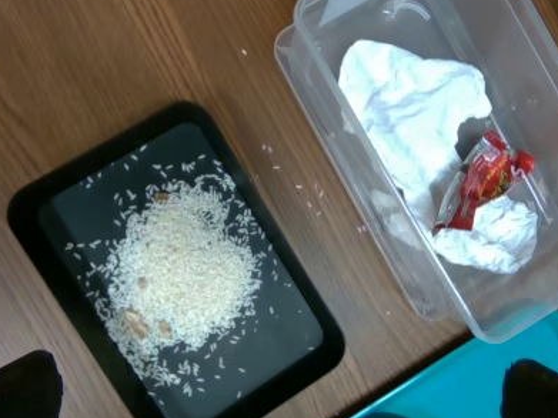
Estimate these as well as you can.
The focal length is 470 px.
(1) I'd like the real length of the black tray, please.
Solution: 0.287 metres
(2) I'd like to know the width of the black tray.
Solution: 0.200 metres
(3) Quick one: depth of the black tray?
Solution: 0.409 metres
